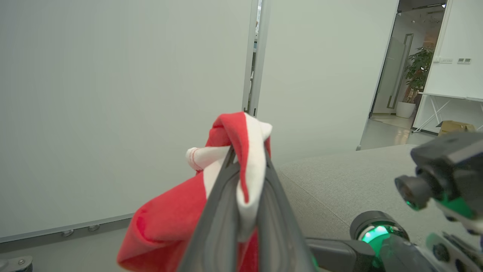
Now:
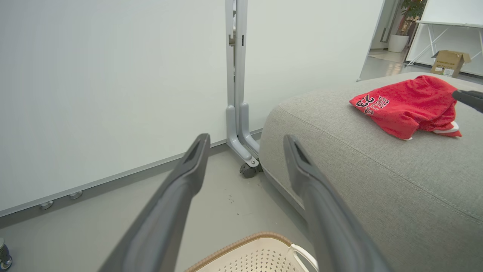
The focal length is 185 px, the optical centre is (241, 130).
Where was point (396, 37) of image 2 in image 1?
[403, 104]
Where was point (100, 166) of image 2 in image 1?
[123, 203]
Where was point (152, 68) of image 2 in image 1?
[182, 129]
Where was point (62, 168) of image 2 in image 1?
[93, 201]
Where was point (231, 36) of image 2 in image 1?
[245, 108]
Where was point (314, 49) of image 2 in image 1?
[315, 120]
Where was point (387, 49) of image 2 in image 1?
[395, 114]
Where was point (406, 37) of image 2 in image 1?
[413, 105]
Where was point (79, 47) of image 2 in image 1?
[133, 111]
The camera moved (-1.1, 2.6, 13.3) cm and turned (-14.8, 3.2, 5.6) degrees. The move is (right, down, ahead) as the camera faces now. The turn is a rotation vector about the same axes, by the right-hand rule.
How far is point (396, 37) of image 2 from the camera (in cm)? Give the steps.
In image 1: (403, 104)
Lens distortion: too large to triangulate
Depth ≈ 389.1 cm
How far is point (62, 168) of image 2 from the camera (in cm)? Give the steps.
In image 1: (93, 201)
Lens distortion: too large to triangulate
Depth ≈ 52.7 cm
